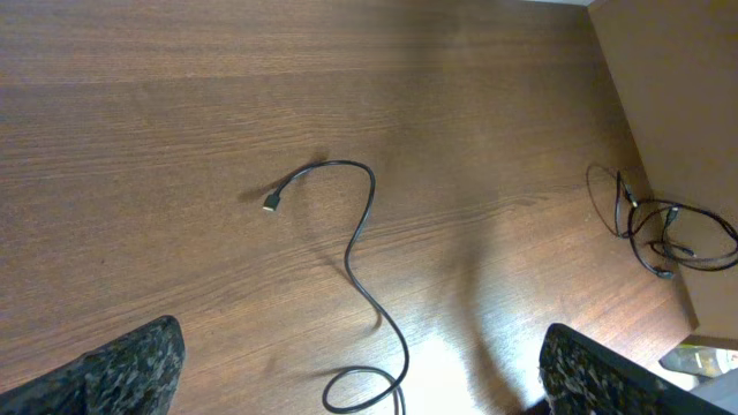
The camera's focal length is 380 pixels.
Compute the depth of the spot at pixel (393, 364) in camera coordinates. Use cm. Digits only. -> 50.3
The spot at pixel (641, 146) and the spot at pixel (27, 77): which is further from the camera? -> spot at pixel (641, 146)
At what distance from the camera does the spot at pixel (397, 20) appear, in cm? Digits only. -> 63.0
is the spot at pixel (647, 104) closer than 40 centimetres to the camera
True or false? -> False
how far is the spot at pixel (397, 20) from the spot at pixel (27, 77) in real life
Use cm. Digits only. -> 50.5
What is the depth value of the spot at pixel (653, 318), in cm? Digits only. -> 78.7
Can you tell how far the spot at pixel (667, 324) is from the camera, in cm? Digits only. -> 80.7
